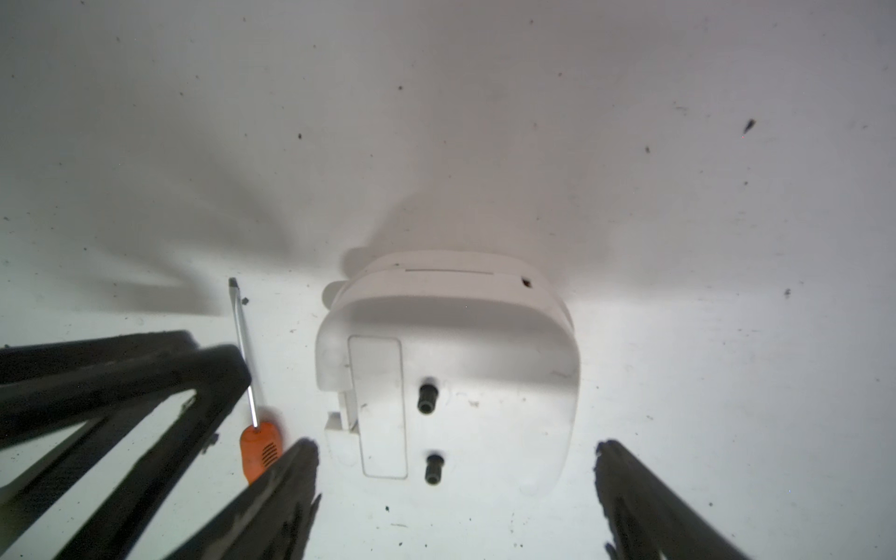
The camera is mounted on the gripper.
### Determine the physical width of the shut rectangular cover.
roughly 1.7 cm

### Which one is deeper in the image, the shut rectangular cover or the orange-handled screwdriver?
The orange-handled screwdriver is farther.

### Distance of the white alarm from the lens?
Looks like 10.0 cm.

